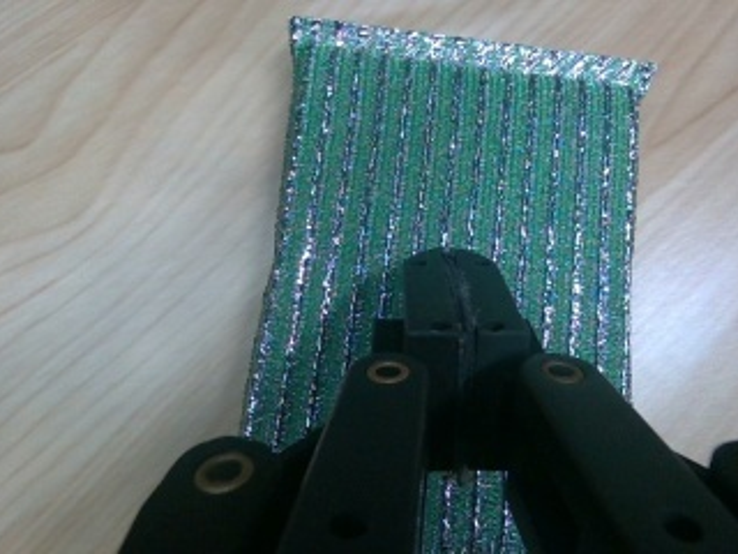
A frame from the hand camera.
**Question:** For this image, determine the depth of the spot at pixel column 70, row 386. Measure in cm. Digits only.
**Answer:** 12.4

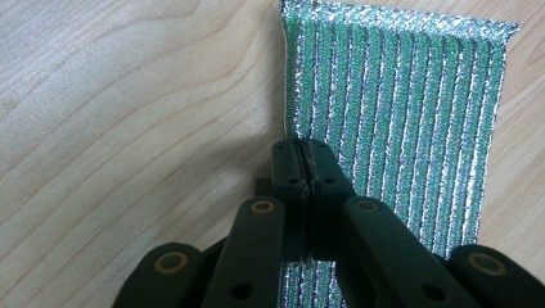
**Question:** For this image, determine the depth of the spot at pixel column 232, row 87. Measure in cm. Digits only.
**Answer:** 10.7

